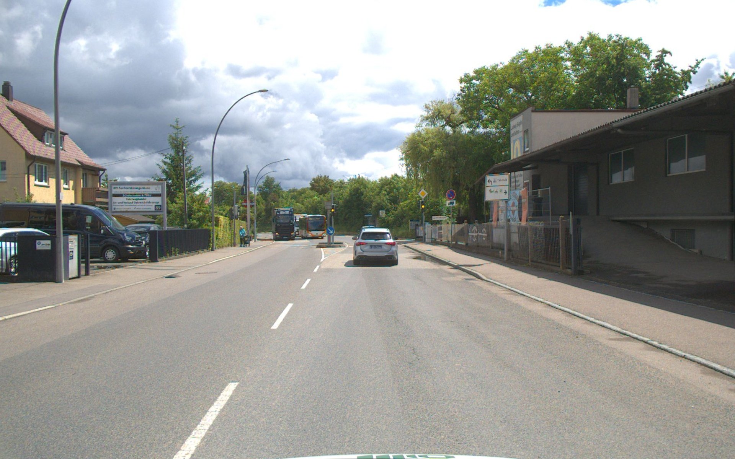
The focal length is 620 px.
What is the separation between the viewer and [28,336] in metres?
9.54

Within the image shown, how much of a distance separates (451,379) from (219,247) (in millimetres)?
37522

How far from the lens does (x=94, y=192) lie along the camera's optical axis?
5027 centimetres

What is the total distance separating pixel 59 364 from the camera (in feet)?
23.7

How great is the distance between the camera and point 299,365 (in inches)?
271

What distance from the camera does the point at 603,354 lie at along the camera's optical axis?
7771mm

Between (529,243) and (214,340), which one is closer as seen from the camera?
(214,340)

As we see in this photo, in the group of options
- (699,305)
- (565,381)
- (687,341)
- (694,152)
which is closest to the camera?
(565,381)

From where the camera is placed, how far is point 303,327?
9583mm

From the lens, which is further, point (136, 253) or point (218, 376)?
point (136, 253)

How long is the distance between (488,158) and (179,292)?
132ft

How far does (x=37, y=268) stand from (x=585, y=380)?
53.8 feet

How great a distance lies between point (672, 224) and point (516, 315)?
540 inches

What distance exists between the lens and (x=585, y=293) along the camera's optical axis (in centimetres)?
1382

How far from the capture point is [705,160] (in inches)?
791

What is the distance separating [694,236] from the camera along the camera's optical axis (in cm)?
2081

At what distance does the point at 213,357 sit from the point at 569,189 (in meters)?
28.1

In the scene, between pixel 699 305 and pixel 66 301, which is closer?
pixel 699 305

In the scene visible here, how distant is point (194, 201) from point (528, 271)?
87.4 feet

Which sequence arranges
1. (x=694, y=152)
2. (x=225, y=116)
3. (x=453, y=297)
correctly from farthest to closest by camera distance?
(x=225, y=116) > (x=694, y=152) > (x=453, y=297)

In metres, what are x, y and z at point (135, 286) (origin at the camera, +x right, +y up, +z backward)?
(-7.05, -1.72, -18.31)

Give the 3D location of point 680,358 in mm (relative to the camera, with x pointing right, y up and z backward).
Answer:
(3742, -1544, -7527)

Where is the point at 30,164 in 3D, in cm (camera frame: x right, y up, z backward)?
(-2360, 404, -4255)
